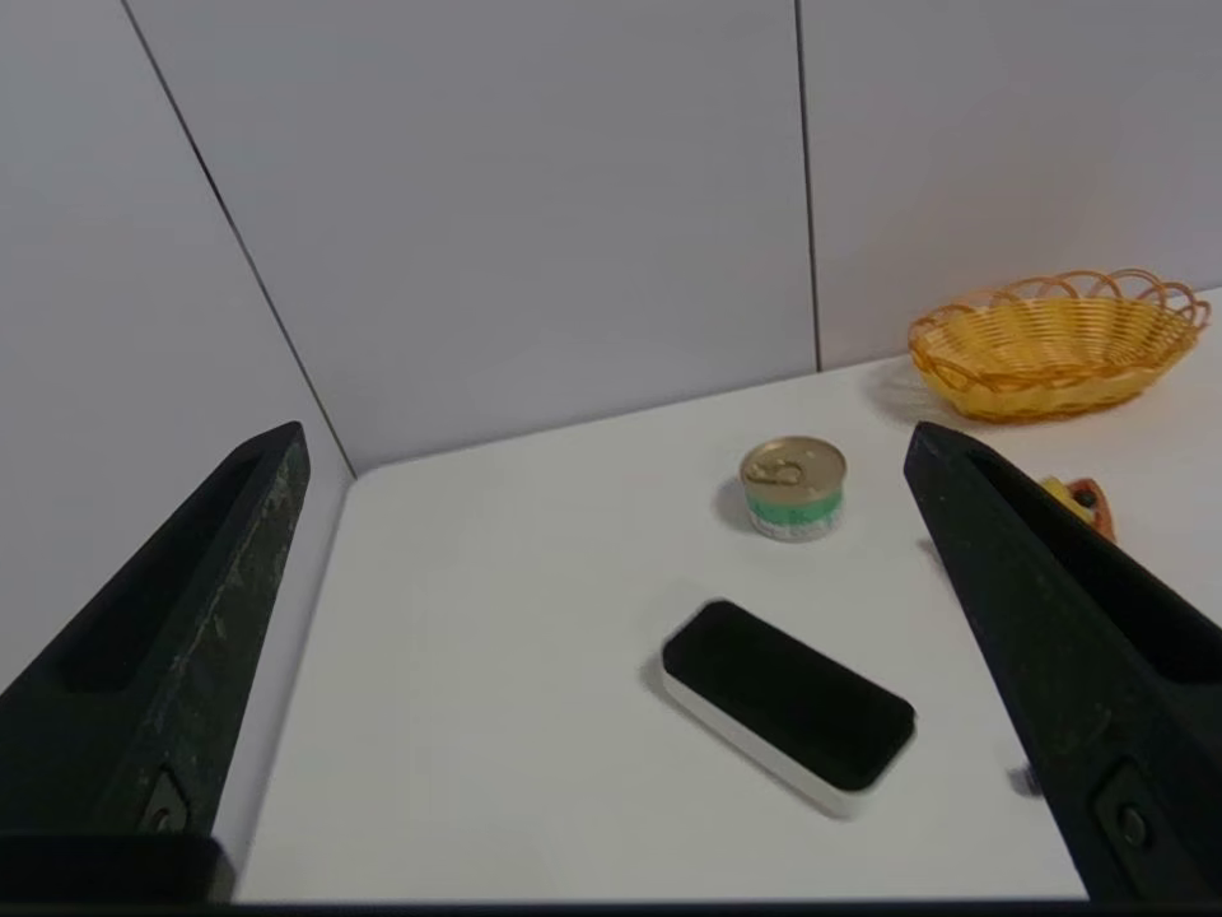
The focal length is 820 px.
Query: More than 0.03 metres wide: is that true of the phone-like slab? Yes or no?
Result: Yes.
Query: What's the spatial distance between the yellow wicker basket at column 1059, row 341 and the phone-like slab at column 787, row 706, in metres? A rough figure will do.
Result: Roughly 0.35 metres.
Query: Could you estimate how far the phone-like slab is from the camera, in metres? A rough figure will do.
Result: Roughly 0.39 metres.
